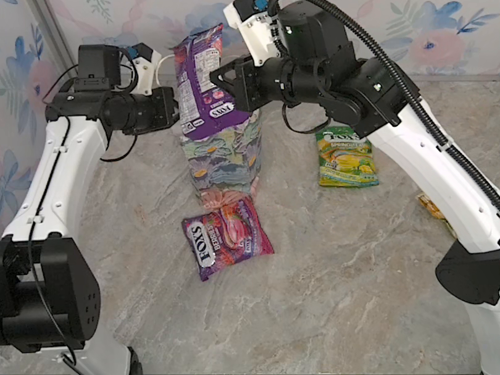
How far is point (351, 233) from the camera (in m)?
0.956
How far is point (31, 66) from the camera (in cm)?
106.9
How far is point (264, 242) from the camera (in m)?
0.922
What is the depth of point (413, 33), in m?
1.168
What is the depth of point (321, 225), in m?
0.968
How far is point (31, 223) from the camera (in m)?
0.463
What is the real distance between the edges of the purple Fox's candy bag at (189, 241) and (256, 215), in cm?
14.2
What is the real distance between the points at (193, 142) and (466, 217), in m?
0.462
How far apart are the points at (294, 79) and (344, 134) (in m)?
0.555
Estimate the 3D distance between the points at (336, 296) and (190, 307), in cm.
27.4
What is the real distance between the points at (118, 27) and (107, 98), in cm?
60.4
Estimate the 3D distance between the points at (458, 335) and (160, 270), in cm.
56.6
